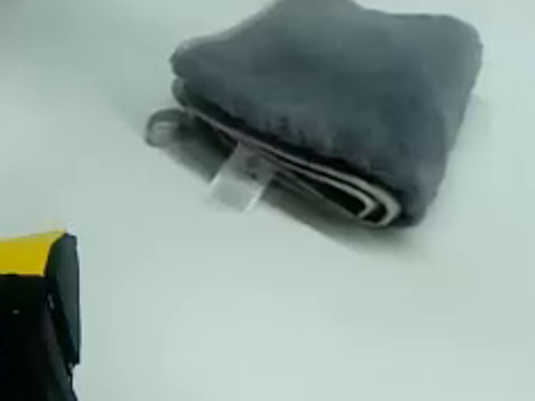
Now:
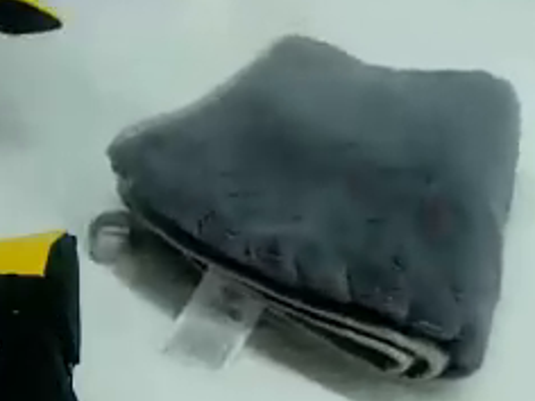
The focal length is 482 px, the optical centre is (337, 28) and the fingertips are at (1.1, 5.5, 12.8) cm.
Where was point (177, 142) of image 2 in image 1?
[220, 53]
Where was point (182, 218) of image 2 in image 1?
[222, 103]
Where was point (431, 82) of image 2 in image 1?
[410, 22]
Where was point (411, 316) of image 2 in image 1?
[372, 166]
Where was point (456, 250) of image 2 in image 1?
[408, 126]
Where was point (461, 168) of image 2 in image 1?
[421, 80]
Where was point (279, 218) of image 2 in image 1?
[291, 102]
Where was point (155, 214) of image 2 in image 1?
[203, 100]
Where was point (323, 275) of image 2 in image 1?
[317, 139]
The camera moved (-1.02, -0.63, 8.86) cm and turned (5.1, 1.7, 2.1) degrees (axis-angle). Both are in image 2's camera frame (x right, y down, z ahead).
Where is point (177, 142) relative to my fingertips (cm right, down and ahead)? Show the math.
Match in image 1: (220, 53)
Lens distortion: too large to triangulate
Depth by eye ≈ 19.7 cm
Right of the camera ≈ -6.9 cm
Down from the camera ≈ 4.9 cm
Offset = (right, down, depth) − fingertips = (-6.9, 4.9, 19.7) − (1.1, 5.5, 12.8) = (-8.0, -0.6, 6.9) cm
Would the fingertips close on that exact spot? no
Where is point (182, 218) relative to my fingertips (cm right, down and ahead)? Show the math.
Match in image 1: (222, 103)
Lens distortion: too large to triangulate
Depth by eye ≈ 16.8 cm
Right of the camera ≈ -6.0 cm
Down from the camera ≈ 7.3 cm
Offset = (right, down, depth) − fingertips = (-6.0, 7.3, 16.8) − (1.1, 5.5, 12.8) = (-7.1, 1.8, 4.0) cm
Would the fingertips close on that exact spot? no
